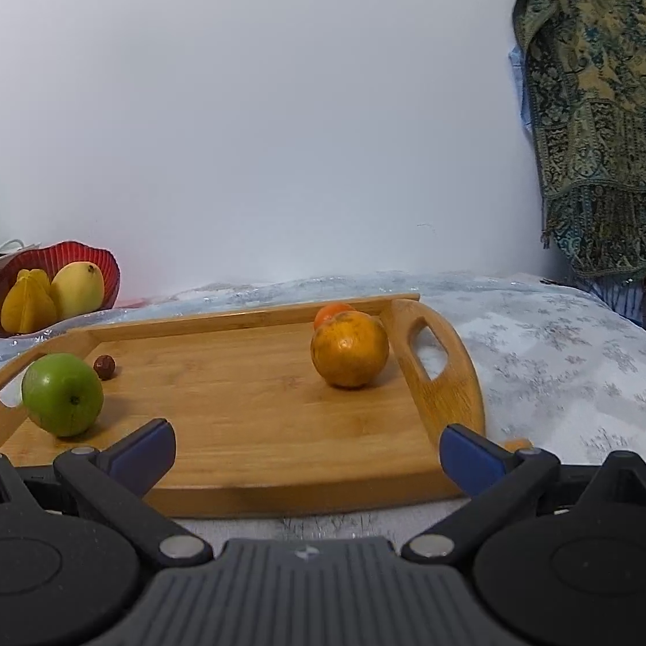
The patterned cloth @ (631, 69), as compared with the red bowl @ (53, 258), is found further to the right in the image.
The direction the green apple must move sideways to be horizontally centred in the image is right.
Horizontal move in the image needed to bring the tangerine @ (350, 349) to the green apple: left.
